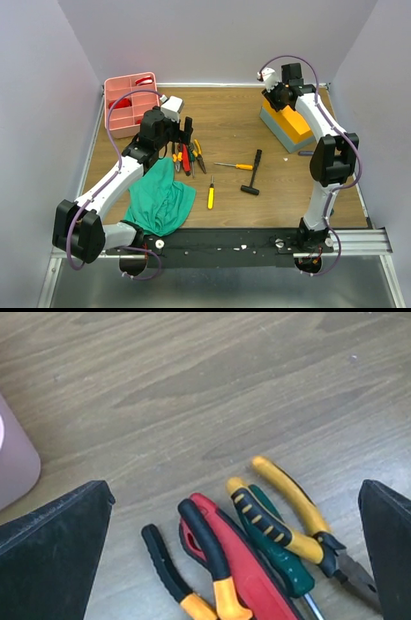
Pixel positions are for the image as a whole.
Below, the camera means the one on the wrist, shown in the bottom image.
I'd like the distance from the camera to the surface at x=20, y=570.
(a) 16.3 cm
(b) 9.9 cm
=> (b) 9.9 cm
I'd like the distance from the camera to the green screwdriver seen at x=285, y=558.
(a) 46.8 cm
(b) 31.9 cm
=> (b) 31.9 cm
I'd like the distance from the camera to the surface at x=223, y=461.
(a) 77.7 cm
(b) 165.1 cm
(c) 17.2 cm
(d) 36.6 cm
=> (d) 36.6 cm
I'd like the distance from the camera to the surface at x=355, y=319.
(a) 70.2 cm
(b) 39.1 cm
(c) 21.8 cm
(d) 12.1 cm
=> (b) 39.1 cm
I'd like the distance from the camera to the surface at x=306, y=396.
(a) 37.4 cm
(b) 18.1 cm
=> (a) 37.4 cm
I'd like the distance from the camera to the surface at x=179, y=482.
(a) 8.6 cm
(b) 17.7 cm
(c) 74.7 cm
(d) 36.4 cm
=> (d) 36.4 cm
